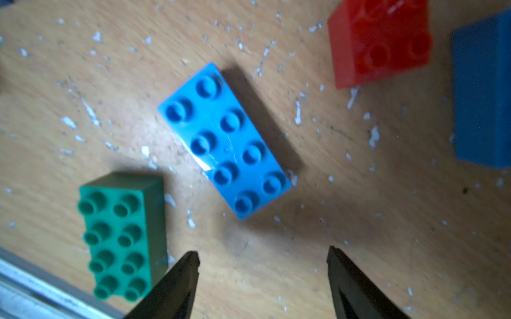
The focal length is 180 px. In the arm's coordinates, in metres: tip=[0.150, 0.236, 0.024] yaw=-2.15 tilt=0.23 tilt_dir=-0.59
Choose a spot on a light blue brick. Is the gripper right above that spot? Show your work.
Light blue brick: at (203, 112)
Where the gripper would land: (258, 237)
Gap right in the picture: about -0.025 m
Gap up in the picture: about 0.071 m
Picture right, in the arm's axes = (cos(yaw), sin(yaw)) = (cos(-2.15), sin(-2.15)) = (-0.547, -0.837)
Picture up, in the arm's axes = (-sin(yaw), cos(yaw)) = (0.837, -0.547)
Move = gap right * picture right + gap up * picture up = -0.025 * (-0.547, -0.837) + 0.071 * (0.837, -0.547) = (0.073, -0.018) m
Target = tip + move = (0.150, 0.236) + (0.073, -0.018) = (0.223, 0.218) m
Distance to move = sqrt(0.073^2 + (-0.018)^2) = 0.075 m
Lined up (within 0.02 m)? 0.075 >= 0.02, so no
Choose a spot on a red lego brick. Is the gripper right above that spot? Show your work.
Red lego brick: at (380, 36)
Where the gripper would land: (258, 237)
Gap right in the picture: about 0.049 m
Gap up in the picture: about 0.099 m
Picture right, in the arm's axes = (cos(yaw), sin(yaw)) = (cos(-2.15), sin(-2.15)) = (-0.547, -0.837)
Picture up, in the arm's axes = (-sin(yaw), cos(yaw)) = (0.837, -0.547)
Move = gap right * picture right + gap up * picture up = 0.049 * (-0.547, -0.837) + 0.099 * (0.837, -0.547) = (0.056, -0.095) m
Target = tip + move = (0.150, 0.236) + (0.056, -0.095) = (0.206, 0.141) m
Distance to move = sqrt(0.056^2 + (-0.095)^2) = 0.110 m
Lined up (within 0.02 m)? 0.110 >= 0.02, so no
